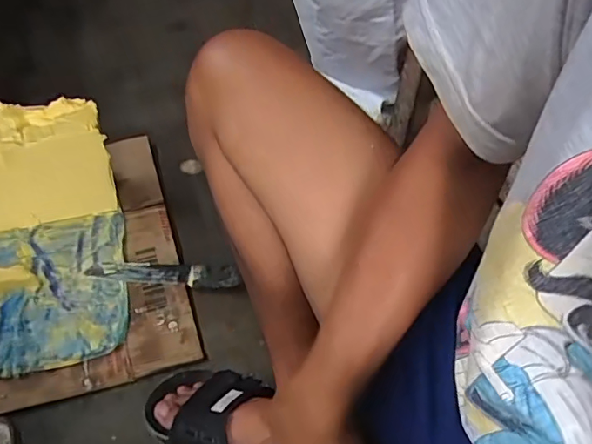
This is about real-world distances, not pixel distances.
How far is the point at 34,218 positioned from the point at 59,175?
0.344 ft

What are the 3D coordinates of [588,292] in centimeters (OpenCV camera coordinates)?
(15.0, 3.6, 25.9)

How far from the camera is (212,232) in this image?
3.122ft

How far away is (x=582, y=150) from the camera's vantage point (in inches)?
8.87

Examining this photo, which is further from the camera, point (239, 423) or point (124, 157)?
point (124, 157)

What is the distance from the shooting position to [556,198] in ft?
0.79

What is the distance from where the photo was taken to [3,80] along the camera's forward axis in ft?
4.35

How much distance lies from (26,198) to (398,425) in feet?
2.26

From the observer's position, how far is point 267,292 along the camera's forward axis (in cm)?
50.6

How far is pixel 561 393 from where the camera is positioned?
28.1 centimetres

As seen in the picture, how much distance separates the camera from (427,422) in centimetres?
40.5

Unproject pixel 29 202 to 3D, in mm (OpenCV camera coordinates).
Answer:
(-437, -32, 826)

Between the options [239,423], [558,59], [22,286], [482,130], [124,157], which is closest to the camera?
[558,59]

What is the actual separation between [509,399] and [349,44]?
720 millimetres

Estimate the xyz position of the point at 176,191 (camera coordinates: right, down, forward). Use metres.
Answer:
(-0.230, -0.058, 0.969)

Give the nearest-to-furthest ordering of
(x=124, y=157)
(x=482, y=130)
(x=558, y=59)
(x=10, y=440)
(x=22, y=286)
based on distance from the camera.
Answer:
(x=558, y=59) → (x=482, y=130) → (x=10, y=440) → (x=22, y=286) → (x=124, y=157)

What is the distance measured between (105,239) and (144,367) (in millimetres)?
255

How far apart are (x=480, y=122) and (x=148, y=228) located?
2.159ft

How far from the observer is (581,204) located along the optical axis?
0.24 metres

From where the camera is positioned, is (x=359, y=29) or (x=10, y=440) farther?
(x=359, y=29)

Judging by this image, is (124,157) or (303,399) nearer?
(303,399)

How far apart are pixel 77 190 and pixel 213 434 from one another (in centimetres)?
47.7

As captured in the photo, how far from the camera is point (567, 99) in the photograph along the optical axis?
228 mm
